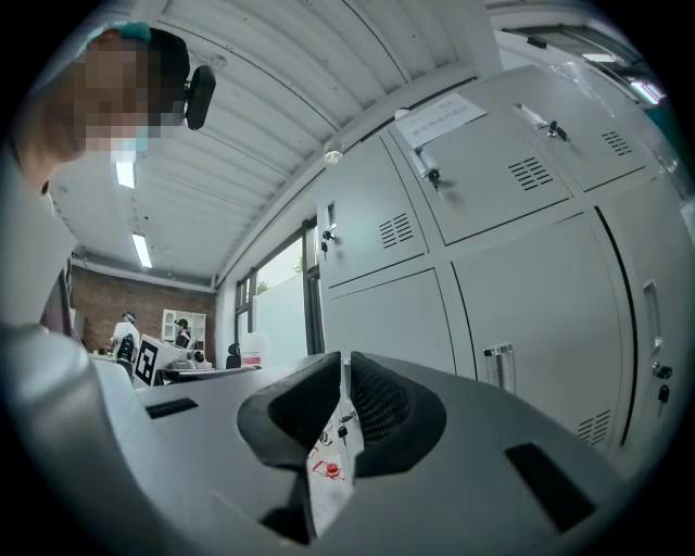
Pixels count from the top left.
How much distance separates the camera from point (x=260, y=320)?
Looks like 238 centimetres.
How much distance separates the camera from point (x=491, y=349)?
Looks like 19 centimetres.
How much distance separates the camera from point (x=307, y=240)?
Looks like 180 centimetres.
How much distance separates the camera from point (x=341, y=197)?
Looks like 47 centimetres.
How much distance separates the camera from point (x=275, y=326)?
Looks like 204 centimetres.
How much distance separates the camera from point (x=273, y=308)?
Looks like 216 centimetres.
